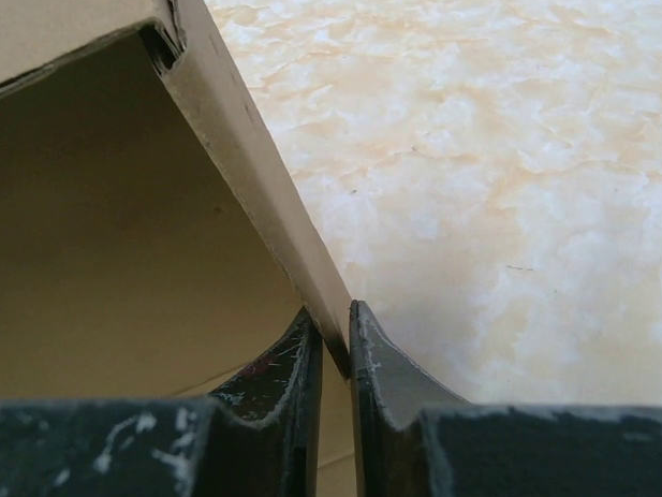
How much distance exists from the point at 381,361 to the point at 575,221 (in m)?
0.18

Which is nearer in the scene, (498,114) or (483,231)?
(483,231)

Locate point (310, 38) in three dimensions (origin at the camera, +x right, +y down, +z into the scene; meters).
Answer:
(-0.016, -0.169, 0.372)

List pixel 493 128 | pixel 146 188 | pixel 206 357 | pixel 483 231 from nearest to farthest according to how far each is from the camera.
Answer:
pixel 146 188, pixel 206 357, pixel 483 231, pixel 493 128

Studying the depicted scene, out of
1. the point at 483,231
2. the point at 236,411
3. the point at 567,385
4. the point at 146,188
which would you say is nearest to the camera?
the point at 236,411

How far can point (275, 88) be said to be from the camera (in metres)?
0.35

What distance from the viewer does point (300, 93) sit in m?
0.34

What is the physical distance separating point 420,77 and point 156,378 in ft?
0.81

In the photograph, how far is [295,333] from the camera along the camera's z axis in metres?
0.11

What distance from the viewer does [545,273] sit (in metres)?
0.22

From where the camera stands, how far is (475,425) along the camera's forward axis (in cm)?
3.2

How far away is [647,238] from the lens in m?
0.22

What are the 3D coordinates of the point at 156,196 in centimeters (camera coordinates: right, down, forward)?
(-6.2, -1.8, 16.6)

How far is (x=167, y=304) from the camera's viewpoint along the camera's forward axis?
0.638 feet

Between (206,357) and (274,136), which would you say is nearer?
(206,357)

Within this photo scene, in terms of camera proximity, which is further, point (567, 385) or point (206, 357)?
point (206, 357)

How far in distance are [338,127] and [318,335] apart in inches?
8.67

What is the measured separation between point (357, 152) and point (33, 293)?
7.47 inches

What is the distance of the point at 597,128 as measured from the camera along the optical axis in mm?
258

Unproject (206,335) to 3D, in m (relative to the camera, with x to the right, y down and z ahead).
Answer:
(-0.055, 0.038, 0.208)

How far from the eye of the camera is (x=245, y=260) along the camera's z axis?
0.611 feet

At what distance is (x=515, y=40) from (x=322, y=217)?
0.19 metres

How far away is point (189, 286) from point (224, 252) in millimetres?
22
